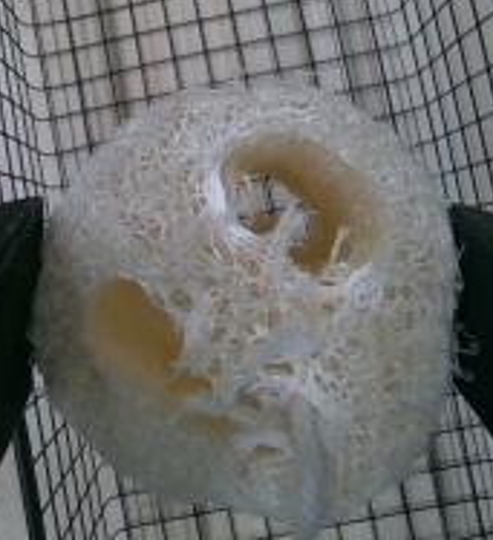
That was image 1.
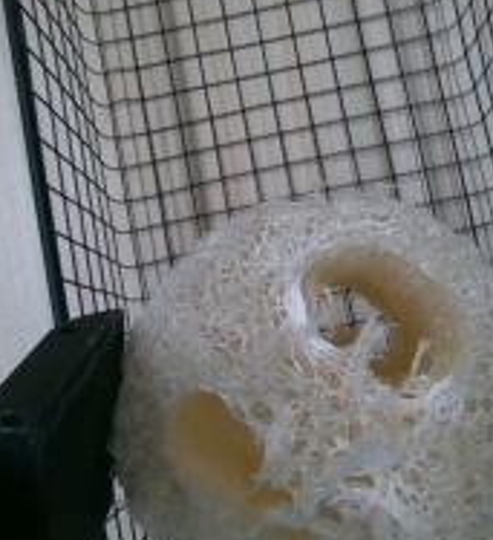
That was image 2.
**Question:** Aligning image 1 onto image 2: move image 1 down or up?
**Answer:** Down.

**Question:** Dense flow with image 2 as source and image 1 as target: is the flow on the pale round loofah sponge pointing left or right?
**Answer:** Left.

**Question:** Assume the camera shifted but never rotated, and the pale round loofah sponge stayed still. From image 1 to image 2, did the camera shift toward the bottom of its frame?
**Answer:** No.

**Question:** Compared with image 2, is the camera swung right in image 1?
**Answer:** Yes.

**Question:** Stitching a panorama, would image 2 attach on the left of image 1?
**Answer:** Yes.

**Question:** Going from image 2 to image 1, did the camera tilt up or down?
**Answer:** Down.

